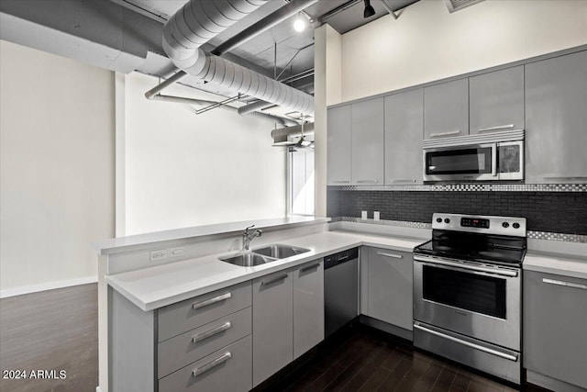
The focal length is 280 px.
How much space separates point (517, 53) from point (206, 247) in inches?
127

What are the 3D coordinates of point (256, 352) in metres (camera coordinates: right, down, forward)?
(-0.24, 1.00, 1.79)

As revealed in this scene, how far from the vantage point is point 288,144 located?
507cm

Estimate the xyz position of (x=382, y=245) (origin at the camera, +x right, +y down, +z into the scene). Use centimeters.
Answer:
(87, 48, 271)

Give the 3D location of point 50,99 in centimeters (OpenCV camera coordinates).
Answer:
(-352, -140, 405)

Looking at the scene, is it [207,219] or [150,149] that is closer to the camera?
[150,149]

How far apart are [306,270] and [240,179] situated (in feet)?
15.1

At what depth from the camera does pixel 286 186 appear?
7.71 m

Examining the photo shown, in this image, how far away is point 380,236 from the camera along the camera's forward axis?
3.19 metres

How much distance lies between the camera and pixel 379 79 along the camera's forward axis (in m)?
3.44

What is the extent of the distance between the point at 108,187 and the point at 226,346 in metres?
4.05

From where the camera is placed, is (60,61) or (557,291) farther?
(60,61)

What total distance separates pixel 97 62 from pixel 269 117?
3.73 meters

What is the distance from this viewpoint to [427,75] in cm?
308

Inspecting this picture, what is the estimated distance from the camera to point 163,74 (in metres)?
3.82

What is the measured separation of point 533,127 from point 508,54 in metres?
0.85

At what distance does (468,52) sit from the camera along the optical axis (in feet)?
9.21

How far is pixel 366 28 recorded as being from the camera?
352 cm

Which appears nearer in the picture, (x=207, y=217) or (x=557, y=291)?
(x=557, y=291)

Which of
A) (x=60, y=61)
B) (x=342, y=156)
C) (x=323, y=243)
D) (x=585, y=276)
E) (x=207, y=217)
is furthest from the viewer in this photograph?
(x=207, y=217)

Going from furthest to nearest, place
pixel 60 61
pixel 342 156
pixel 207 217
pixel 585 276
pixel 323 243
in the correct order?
pixel 207 217, pixel 60 61, pixel 342 156, pixel 323 243, pixel 585 276

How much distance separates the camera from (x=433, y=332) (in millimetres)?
2373

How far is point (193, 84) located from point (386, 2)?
2789 millimetres
